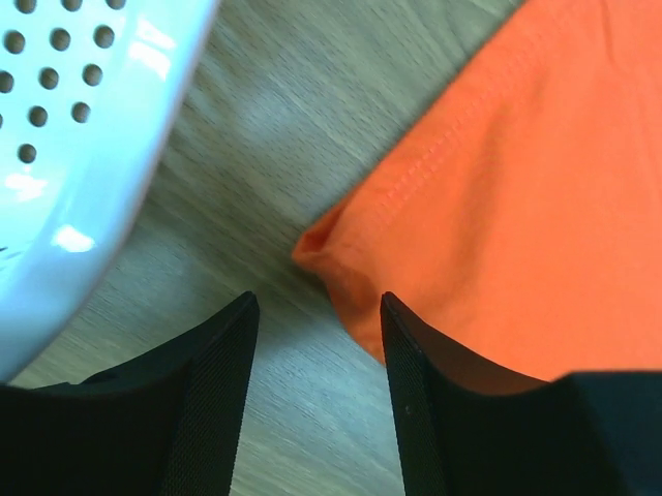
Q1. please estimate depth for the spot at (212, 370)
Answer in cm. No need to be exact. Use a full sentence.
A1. From the viewpoint of this photo, the spot at (212, 370) is 9 cm away.

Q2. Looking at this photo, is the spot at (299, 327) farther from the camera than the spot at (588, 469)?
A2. yes

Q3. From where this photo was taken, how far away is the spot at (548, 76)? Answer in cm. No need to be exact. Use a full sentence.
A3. The picture puts the spot at (548, 76) at a depth of 16 cm.

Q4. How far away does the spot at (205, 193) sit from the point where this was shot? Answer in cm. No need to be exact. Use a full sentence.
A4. In camera coordinates, the spot at (205, 193) has a depth of 14 cm.

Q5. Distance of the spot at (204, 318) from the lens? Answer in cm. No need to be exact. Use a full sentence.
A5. The distance between the camera and the spot at (204, 318) comes out to 15 cm.

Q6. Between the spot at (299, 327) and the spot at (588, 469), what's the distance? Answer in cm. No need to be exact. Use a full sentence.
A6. In the real scene, the spot at (299, 327) and the spot at (588, 469) are separated by 13 cm, point to point.

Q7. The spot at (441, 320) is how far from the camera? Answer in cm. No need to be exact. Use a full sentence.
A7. The distance between the lens and the spot at (441, 320) is 17 cm.

